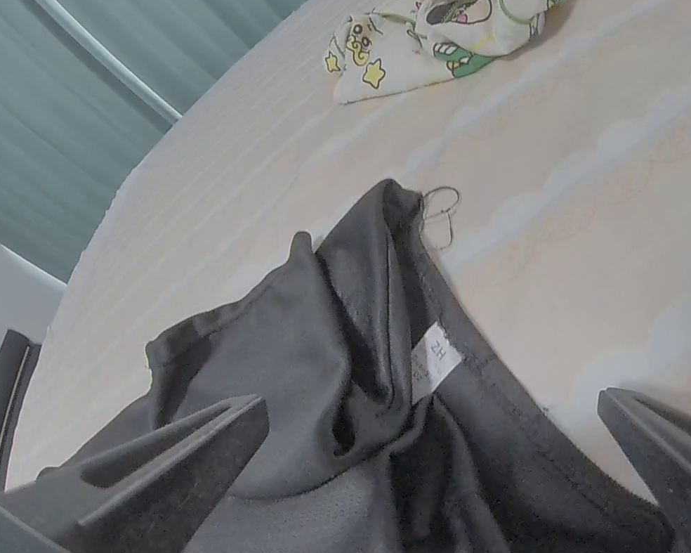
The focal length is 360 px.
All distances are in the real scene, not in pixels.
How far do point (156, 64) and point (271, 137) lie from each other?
55.38 inches

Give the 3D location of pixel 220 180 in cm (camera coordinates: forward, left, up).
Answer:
(43.2, 15.4, 11.1)

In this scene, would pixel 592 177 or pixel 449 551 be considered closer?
pixel 449 551

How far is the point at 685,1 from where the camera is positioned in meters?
0.109

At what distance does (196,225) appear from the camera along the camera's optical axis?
16.15 inches

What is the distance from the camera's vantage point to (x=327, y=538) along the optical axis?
11.9 centimetres

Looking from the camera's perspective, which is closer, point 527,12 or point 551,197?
point 551,197

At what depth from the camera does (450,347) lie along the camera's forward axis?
13.3 cm

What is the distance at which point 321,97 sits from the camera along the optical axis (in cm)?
35.2

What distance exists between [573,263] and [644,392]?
5.1 cm

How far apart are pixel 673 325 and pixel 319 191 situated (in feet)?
0.725

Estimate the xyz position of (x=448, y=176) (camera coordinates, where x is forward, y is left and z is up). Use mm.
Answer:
(176, -52, 51)

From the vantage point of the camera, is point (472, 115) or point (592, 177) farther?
point (472, 115)

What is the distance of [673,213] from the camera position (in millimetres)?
92

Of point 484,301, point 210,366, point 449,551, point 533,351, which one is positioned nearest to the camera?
point 449,551

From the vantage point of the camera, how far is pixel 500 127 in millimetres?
166

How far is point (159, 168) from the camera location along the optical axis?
0.875 m

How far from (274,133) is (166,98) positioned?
144.2cm

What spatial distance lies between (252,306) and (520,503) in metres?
0.177

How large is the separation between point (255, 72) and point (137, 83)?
3.517 feet

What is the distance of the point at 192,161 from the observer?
0.614 metres

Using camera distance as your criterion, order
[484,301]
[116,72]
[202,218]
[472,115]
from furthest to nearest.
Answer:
[116,72], [202,218], [472,115], [484,301]

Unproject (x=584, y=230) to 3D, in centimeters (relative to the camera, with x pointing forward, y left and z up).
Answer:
(11.5, -8.8, 1.5)
